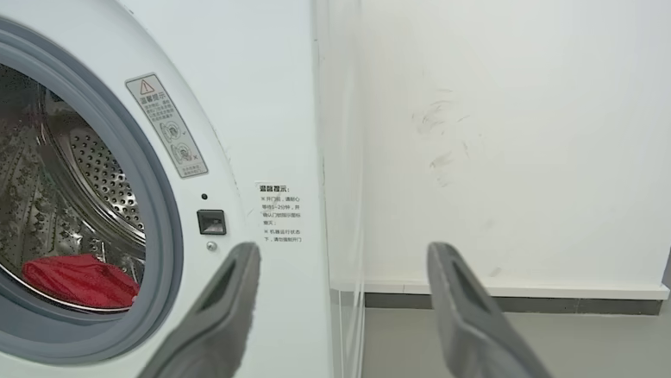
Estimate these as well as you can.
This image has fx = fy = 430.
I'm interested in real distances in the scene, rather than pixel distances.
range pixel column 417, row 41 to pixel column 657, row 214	24 inches.
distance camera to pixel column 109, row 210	31 inches.
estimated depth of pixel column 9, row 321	18 inches.
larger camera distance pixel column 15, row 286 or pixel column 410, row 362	Pixel column 410, row 362.
